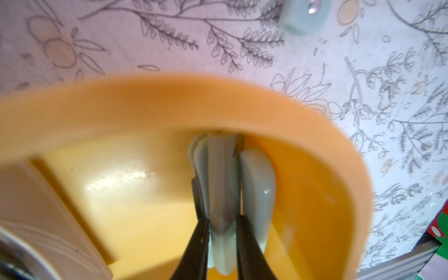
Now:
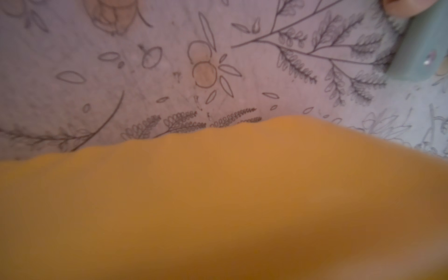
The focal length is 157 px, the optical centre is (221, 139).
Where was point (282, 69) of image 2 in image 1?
[150, 37]
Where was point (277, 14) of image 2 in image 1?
out of view
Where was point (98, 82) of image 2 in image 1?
out of view
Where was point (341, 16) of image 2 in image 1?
out of view
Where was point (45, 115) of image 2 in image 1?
out of view
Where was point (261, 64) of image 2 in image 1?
[123, 34]
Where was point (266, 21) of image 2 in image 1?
out of view
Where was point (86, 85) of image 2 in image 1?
out of view
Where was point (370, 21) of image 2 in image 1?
out of view
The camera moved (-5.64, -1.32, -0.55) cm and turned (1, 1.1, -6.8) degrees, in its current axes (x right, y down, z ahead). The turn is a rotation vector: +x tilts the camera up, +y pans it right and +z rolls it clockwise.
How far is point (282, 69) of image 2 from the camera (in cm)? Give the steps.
Match in image 1: (150, 37)
Lens distortion: small, but non-square pixels can throw off triangulation
Estimated depth ~ 7.5 cm
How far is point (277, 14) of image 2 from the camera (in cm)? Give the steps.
Match in image 1: out of view, so can't triangulate
Estimated depth ~ 6.6 cm
